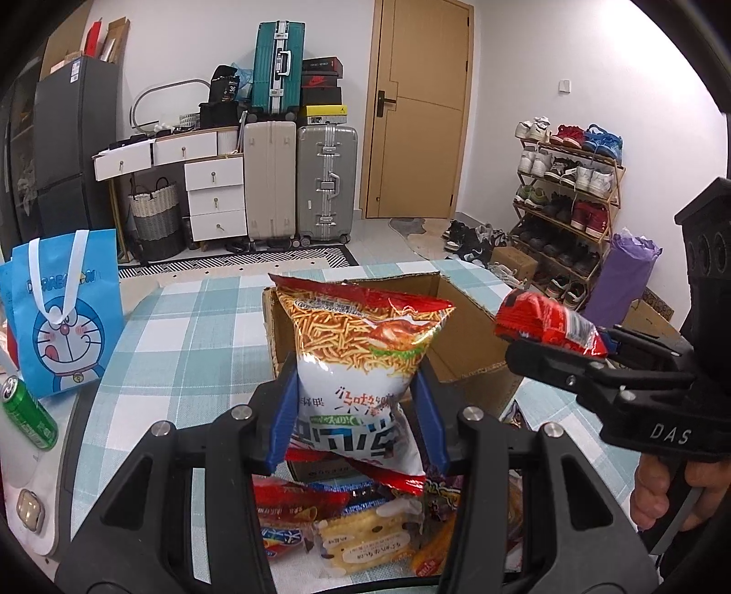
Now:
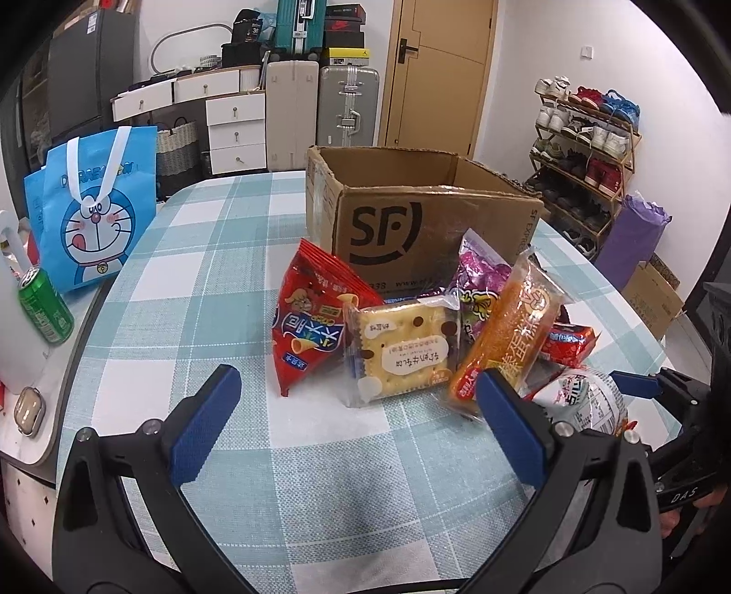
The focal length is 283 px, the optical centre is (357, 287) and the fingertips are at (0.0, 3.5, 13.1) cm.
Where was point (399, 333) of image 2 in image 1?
[359, 538]
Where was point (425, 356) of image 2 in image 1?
[386, 547]
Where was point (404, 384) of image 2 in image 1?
[368, 565]
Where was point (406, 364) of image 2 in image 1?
[368, 555]
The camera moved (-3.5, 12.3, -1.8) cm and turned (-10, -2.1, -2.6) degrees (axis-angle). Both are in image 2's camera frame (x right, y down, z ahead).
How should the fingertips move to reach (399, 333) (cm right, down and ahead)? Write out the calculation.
Match in image 1: (359, 538)
Lens distortion: too large to triangulate
Depth ≈ 18.0 cm
Right of the camera = (x - centre x) * depth / focal length = (399 - 357) * 18.0 / 283 = 2.7 cm
Down from the camera = (y - centre y) * depth / focal length = (333 - 287) * 18.0 / 283 = 2.9 cm
From the fingertips = (right, down, depth) - fingertips = (2.7, 2.9, 18.0) - (0.0, 3.5, 13.1) = (2.7, -0.6, 4.9) cm
Between the fingers? no
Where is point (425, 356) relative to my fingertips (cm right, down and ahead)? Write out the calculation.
Match in image 1: (386, 547)
Lens distortion: too large to triangulate
Depth ≈ 18.4 cm
Right of the camera ≈ 4.6 cm
Down from the camera ≈ 4.7 cm
From the fingertips = (right, down, depth) - fingertips = (4.6, 4.7, 18.4) - (0.0, 3.5, 13.1) = (4.6, 1.2, 5.3) cm
Between the fingers? no
